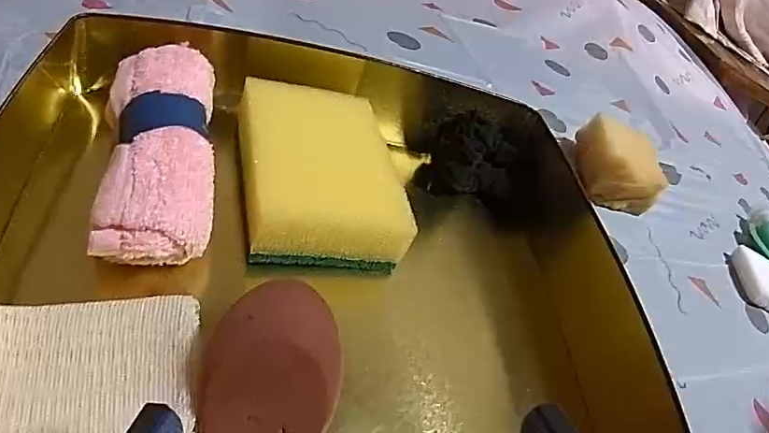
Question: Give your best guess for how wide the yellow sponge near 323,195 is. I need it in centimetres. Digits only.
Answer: 7.2

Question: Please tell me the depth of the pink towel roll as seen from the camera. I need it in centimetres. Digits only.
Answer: 20.7

